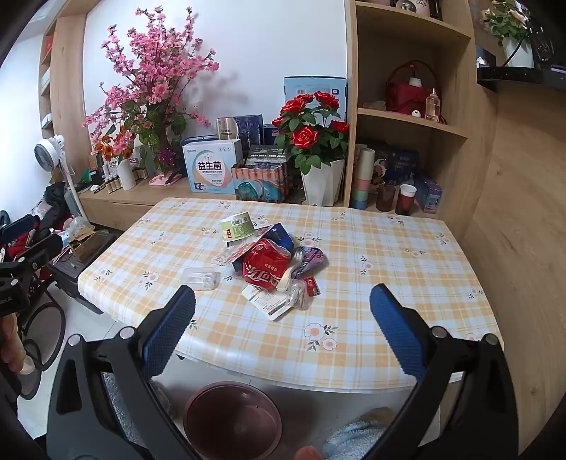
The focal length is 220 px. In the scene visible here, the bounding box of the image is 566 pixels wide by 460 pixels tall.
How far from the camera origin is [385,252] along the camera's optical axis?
555mm

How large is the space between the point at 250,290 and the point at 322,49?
1011 mm

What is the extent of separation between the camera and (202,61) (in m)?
0.732

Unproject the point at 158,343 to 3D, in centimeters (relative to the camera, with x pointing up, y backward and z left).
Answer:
(-4.7, -6.8, 5.0)

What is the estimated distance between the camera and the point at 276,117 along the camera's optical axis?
38.24 inches

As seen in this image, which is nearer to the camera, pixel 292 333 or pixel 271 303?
pixel 292 333

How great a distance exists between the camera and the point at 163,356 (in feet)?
0.230

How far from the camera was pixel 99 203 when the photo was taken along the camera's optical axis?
1.105 metres

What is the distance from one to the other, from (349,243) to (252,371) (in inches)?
16.34

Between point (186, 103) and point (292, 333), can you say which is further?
point (186, 103)

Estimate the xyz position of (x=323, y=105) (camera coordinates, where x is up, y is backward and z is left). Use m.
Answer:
(0.392, -0.621, -0.130)

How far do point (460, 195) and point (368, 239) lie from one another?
419 millimetres

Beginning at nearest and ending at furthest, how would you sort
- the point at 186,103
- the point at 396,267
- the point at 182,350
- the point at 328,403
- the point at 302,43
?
1. the point at 182,350
2. the point at 396,267
3. the point at 328,403
4. the point at 302,43
5. the point at 186,103

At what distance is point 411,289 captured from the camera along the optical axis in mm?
438

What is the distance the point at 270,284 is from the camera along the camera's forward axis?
427mm

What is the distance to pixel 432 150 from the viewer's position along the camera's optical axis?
77.3cm

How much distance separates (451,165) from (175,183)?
1338 millimetres

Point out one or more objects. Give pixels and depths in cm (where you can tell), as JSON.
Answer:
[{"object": "purple wrapper", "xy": [311, 260], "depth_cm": 50.2}, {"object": "red crumpled wrapper", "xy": [264, 271], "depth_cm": 44.2}, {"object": "brown bin", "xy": [234, 421]}, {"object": "checked table", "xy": [407, 283], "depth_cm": 45.3}, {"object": "white card", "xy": [271, 304], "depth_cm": 41.7}, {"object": "green-labelled tub", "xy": [236, 228], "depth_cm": 48.7}]
